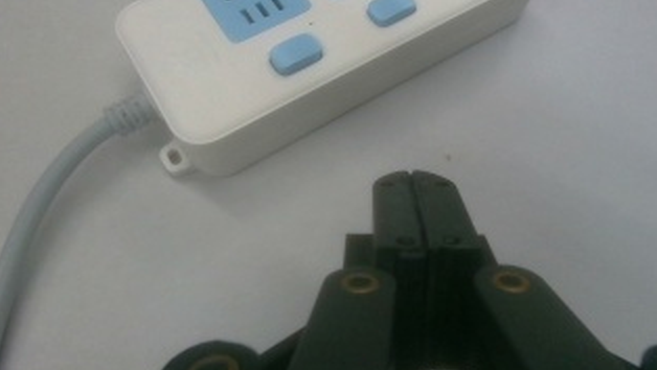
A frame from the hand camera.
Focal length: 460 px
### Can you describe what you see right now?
I see part of a white power strip with blue switches and a grey cord lying on a pale surface, with my dark gripper fingers in the foreground.

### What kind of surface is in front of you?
A plain, pale grey-white surface.

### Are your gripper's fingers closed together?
Yes, my gripper's fingers are closed together.

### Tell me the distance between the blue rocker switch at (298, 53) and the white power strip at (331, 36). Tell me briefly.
About 1.6cm apart.

